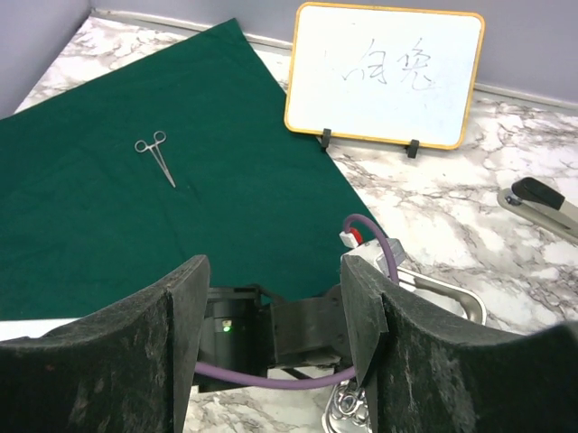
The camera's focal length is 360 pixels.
A string stretched from the spot at pixel (x=378, y=344) to the spot at pixel (x=383, y=224) would measure 49.4 cm.
Between the spot at pixel (x=186, y=227) and the spot at pixel (x=378, y=344), the one more in the foreground is the spot at pixel (x=378, y=344).
The segment joining the spot at pixel (x=186, y=227) and the spot at pixel (x=563, y=302) has a length of 57.9 cm.
